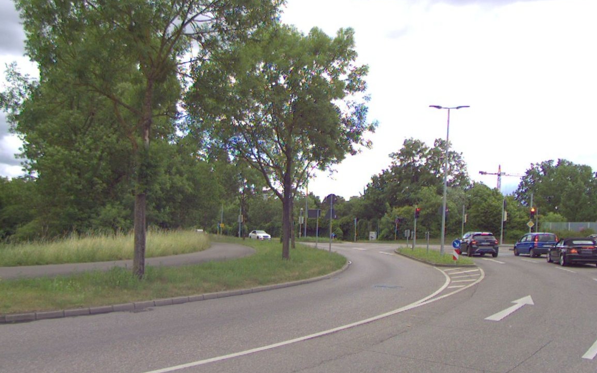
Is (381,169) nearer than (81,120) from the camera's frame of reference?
No

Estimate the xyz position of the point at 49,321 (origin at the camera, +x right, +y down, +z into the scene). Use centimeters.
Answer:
(-402, 208, 765)

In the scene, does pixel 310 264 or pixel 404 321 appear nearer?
pixel 404 321

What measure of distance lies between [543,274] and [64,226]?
3550 centimetres

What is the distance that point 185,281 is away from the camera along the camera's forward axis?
12.2m

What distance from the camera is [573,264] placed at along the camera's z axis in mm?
25350

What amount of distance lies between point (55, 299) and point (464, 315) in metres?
7.65

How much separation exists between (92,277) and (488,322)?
8.47 meters

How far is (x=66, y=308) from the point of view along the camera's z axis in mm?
8583

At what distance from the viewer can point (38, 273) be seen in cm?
1109

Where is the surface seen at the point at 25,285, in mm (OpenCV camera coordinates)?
(-5719, 1958, 9927)

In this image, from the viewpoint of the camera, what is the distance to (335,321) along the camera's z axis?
8601mm

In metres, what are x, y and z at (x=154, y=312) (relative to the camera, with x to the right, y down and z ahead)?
(-2.63, 2.20, 8.91)

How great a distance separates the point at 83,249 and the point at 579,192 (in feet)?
258

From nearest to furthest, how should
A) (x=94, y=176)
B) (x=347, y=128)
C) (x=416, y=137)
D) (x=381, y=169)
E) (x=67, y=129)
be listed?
(x=347, y=128)
(x=94, y=176)
(x=67, y=129)
(x=416, y=137)
(x=381, y=169)

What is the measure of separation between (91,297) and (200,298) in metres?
2.36

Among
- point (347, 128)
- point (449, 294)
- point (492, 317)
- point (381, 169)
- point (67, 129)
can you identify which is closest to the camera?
point (492, 317)

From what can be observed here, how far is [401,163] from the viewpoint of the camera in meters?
74.7

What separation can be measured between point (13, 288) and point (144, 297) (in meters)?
2.62

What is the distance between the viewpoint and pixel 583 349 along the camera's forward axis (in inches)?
283

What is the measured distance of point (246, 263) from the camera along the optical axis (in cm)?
1774

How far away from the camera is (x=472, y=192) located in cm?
6495

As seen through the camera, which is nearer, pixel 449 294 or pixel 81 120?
pixel 449 294
